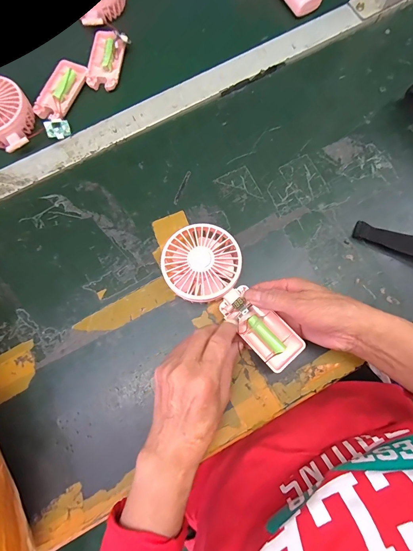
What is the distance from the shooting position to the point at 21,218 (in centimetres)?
38.7

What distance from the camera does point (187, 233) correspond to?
1.102 feet

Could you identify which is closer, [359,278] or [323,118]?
[359,278]

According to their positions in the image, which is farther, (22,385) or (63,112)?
(63,112)

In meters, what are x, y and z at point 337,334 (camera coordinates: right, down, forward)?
(0.126, 0.056, 0.284)

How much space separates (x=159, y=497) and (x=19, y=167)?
0.420m

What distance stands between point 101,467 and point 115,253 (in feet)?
0.792

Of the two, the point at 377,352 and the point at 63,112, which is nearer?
the point at 377,352

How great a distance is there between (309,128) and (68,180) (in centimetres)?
33.8

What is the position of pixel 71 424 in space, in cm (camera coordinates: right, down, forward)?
(-15.0, 16.5, 32.9)

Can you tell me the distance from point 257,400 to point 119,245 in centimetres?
24.9

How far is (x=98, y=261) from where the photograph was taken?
37.5cm

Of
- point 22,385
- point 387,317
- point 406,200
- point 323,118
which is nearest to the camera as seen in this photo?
point 387,317

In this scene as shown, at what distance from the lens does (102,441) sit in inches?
12.77

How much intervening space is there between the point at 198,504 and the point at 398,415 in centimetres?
26.6

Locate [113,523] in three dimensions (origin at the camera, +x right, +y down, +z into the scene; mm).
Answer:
(-79, 211, 252)

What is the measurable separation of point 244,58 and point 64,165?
29.5 cm

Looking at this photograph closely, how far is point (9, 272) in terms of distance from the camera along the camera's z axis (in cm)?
37.4

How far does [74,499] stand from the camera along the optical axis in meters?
0.311

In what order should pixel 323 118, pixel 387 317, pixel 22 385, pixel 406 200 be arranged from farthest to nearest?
pixel 323 118
pixel 406 200
pixel 22 385
pixel 387 317

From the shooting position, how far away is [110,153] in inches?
15.91

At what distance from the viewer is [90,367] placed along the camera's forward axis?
0.343 meters

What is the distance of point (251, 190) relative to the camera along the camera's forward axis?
0.390 meters
